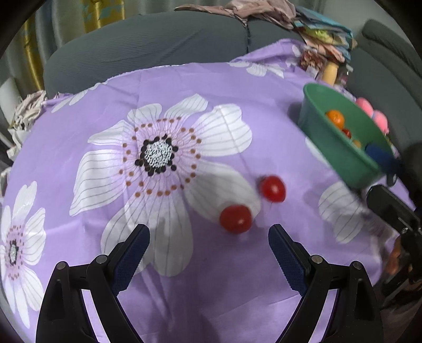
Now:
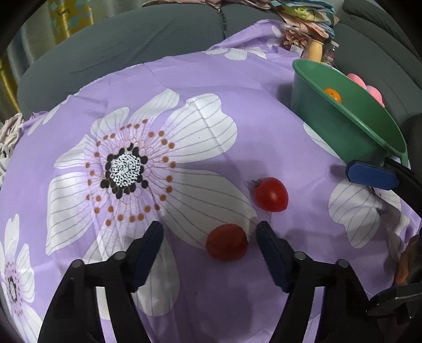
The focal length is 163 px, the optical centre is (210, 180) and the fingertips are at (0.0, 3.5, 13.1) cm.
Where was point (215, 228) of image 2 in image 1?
[227, 207]
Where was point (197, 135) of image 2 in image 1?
[220, 136]
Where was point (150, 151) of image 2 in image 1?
[180, 142]
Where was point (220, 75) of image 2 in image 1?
[241, 88]
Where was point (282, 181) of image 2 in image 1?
[283, 180]
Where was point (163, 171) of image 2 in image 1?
[190, 159]
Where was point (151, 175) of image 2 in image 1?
[180, 161]
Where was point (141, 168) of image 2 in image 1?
[172, 154]
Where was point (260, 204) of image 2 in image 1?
[264, 195]
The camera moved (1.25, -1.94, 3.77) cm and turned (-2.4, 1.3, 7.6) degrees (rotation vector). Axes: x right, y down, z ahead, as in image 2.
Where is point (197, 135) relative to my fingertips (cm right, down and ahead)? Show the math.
Match in image 1: (220, 136)
Lens distortion: small
Without the rotation = (220, 136) rotated by (2.4, -1.3, -7.6) degrees = (210, 128)
Shift in x = 210 - 197 = 13 px
Pixels from centre = 210 - 210 = 0 px
Depth = (focal length * move right - pixels from centre * move ahead) / shift = (163 * 1.25 - 0 * 3.77) / 13 = (203.75 - 0) / 13 = 203.75 / 13 = 15.7 cm
Right of the camera ≈ -1.3 cm
Down from the camera ≈ -4.5 cm
Offset = (right, down, depth) - fingertips = (-1.3, -4.5, 15.7) - (0.0, 3.5, 13.1) = (-1.3, -8.0, 2.6) cm
Is that point where the fingertips would close? no
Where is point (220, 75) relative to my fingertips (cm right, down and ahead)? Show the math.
Match in image 1: (241, 88)
Lens distortion: too large to triangulate
Depth ≈ 25.9 cm
Right of the camera ≈ 2.0 cm
Down from the camera ≈ -19.7 cm
Offset = (right, down, depth) - fingertips = (2.0, -19.7, 25.9) - (0.0, 3.5, 13.1) = (2.0, -23.2, 12.8) cm
Is that point where the fingertips would close? no
